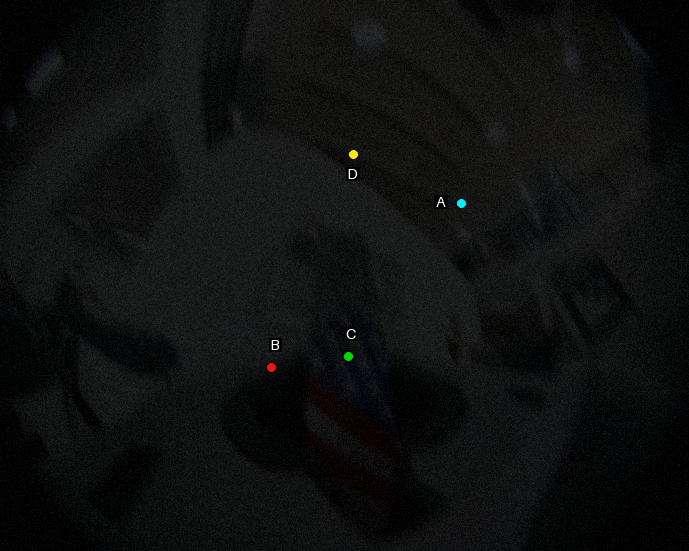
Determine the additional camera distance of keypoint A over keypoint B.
Keypoint A is farther by 4.786 metres.
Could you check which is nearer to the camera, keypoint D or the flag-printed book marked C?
The flag-printed book marked C, it seems.
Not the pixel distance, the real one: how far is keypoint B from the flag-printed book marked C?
Straight line: 0.044 metres.
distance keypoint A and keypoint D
About 4.126 metres.
